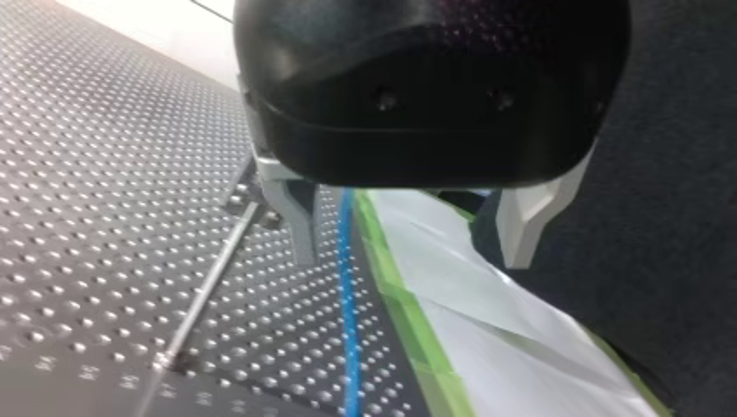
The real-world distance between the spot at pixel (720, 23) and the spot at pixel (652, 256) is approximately 0.344 meters.
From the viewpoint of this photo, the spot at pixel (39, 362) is 0.257 meters away.
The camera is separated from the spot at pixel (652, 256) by 0.805 meters.
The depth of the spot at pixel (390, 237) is 0.683 meters.
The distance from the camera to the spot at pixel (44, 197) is 0.368 meters.
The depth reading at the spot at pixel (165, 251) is 0.390 meters.
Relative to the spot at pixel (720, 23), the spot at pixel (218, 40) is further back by 0.487 meters.
